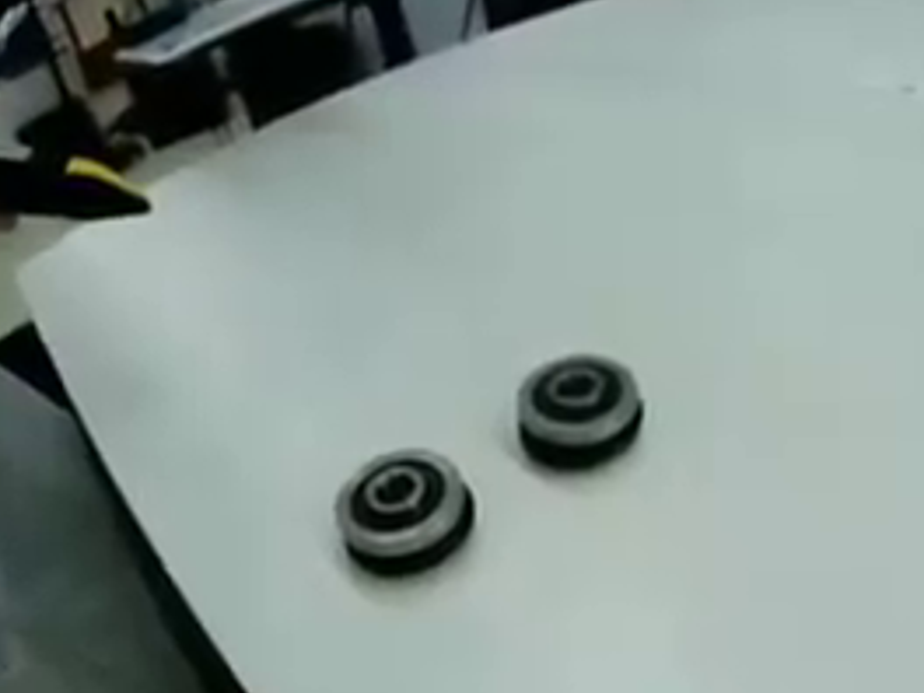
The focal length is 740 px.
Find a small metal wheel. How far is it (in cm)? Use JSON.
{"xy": [404, 509], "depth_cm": 22.7}
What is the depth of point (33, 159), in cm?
29.8
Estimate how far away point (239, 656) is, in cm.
21.7
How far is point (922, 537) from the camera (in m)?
0.20
